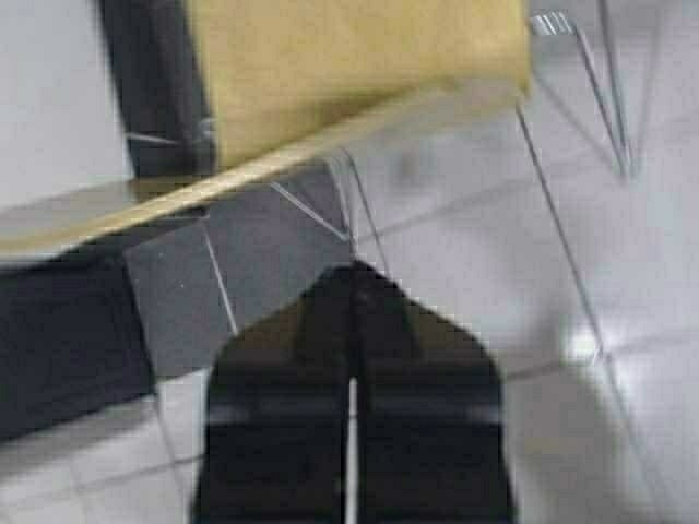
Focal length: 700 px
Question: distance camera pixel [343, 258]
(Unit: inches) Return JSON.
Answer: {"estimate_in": 45.2}

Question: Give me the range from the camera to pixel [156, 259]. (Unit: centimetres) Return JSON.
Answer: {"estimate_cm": 127.0}

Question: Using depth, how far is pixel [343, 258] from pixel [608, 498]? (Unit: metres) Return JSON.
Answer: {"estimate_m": 0.535}

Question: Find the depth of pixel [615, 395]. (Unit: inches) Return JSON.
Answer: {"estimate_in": 39.3}

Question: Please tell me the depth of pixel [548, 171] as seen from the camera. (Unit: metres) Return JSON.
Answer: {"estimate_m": 1.016}

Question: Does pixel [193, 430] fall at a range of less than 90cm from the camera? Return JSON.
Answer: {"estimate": false}

